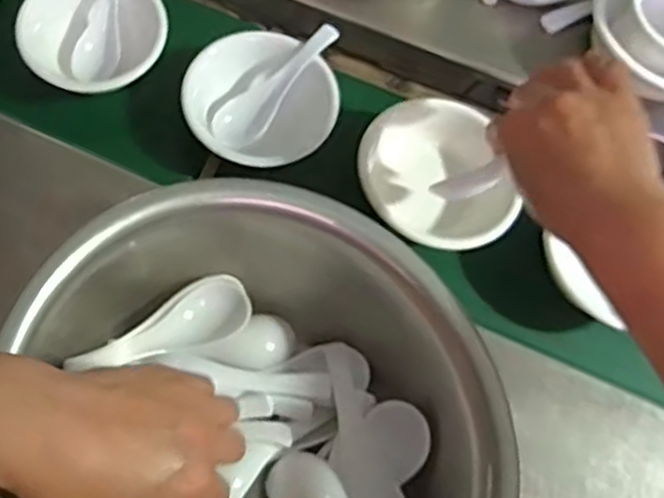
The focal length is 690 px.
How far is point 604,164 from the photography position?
0.383 m

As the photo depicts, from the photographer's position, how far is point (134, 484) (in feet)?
0.934

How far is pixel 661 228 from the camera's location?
1.182 ft

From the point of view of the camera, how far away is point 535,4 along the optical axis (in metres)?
0.580

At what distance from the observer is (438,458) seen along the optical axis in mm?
398

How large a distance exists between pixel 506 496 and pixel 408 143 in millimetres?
274

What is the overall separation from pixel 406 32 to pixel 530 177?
9.80 inches

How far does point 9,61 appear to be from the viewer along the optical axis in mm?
516

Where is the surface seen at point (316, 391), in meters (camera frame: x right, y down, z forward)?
(-0.014, 0.082, 0.420)

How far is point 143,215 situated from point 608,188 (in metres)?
0.230

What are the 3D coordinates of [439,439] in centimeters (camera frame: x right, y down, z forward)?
(5.0, 10.0, 40.0)

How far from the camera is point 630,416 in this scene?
499 millimetres

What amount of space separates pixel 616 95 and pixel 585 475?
0.227 metres

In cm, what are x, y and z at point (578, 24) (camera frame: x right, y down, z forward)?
(17.8, -17.4, 57.8)

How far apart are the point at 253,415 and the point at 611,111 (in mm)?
253

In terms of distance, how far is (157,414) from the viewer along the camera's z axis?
29.8cm

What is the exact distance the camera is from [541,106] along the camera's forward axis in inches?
16.28

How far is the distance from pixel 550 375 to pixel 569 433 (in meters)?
0.035
